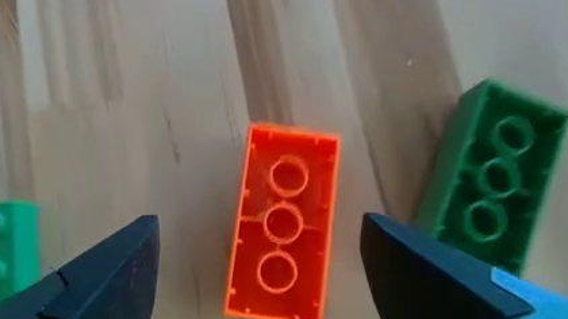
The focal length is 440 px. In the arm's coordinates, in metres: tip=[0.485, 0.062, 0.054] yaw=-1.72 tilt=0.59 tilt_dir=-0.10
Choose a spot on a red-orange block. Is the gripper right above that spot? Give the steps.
Red-orange block: at (283, 226)
Where the gripper would land: (259, 238)
Gap right in the image ≈ 0.008 m
Gap up in the image ≈ 0.004 m
Image right, in the arm's axes = (cos(yaw), sin(yaw)) = (cos(-1.72), sin(-1.72)) = (-0.149, -0.989)
Image up, in the arm's axes = (-sin(yaw), cos(yaw)) = (0.989, -0.149)
Move = gap right · image right + gap up · image up = 0.008 · (-0.149, -0.989) + 0.004 · (0.989, -0.149) = (0.003, -0.009) m
Target = tip + move = (0.485, 0.062) + (0.003, -0.009) = (0.488, 0.053) m
Distance to move = √(0.003² + (-0.009)²) = 0.009 m
Lined up (within 0.02 m)? 0.009 < 0.02, so yes
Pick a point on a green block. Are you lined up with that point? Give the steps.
Green block: at (492, 176)
Where the gripper would land: (259, 238)
Gap right in the image ≈ 0.083 m
Gap up in the image ≈ 0.022 m
Image right, in the arm's axes = (cos(yaw), sin(yaw)) = (cos(-1.72), sin(-1.72)) = (-0.149, -0.989)
Image up, in the arm's axes = (-sin(yaw), cos(yaw)) = (0.989, -0.149)
Move = gap right · image right + gap up · image up = 0.083 · (-0.149, -0.989) + 0.022 · (0.989, -0.149) = (0.009, -0.085) m
Target = tip + move = (0.485, 0.062) + (0.009, -0.085) = (0.494, -0.023) m
Distance to move = √(0.009² + (-0.085)²) = 0.085 m
Lined up (within 0.02 m)? 0.085 ≥ 0.02, so no
